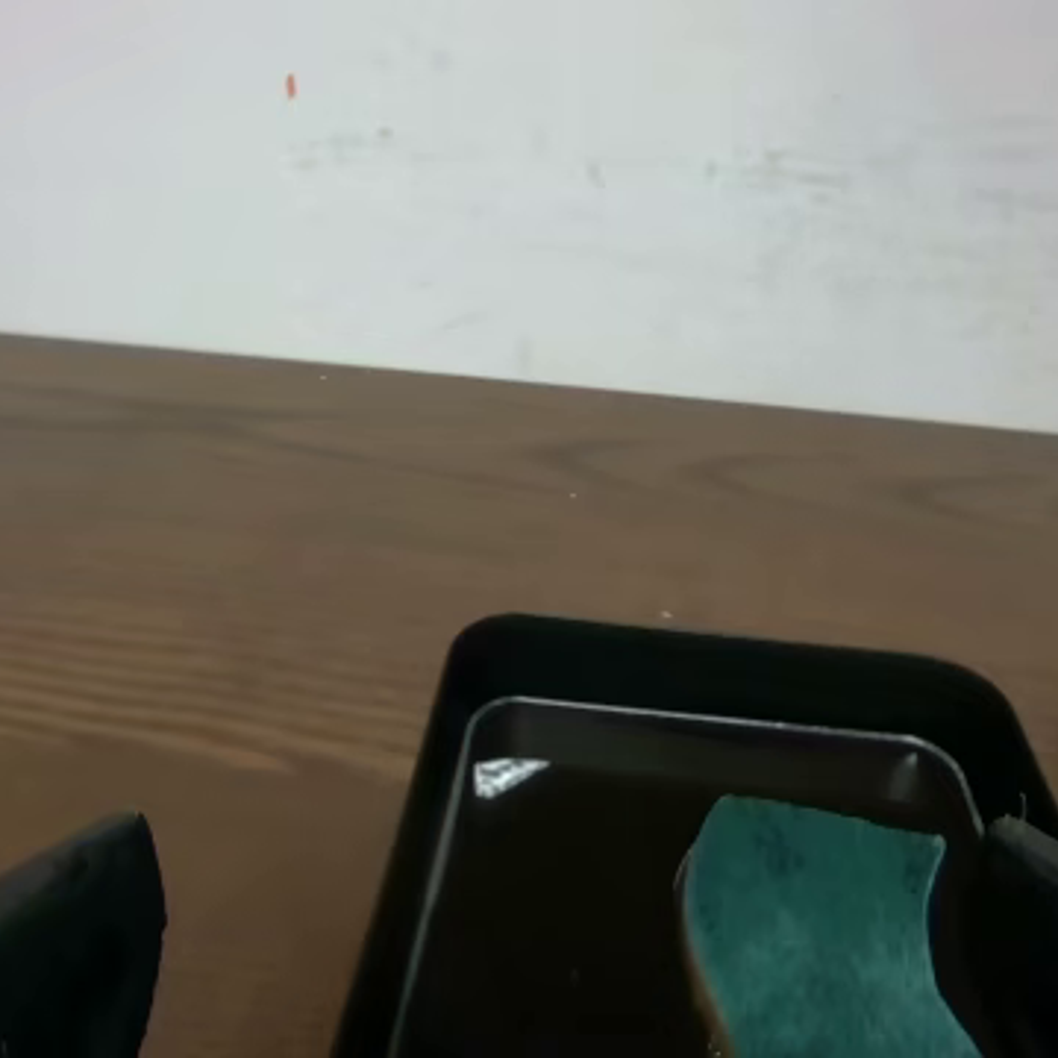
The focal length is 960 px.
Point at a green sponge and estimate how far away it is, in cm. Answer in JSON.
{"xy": [803, 880], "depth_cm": 26.3}
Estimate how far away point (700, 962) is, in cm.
24.3
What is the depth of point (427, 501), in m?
0.485
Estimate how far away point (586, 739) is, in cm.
34.1
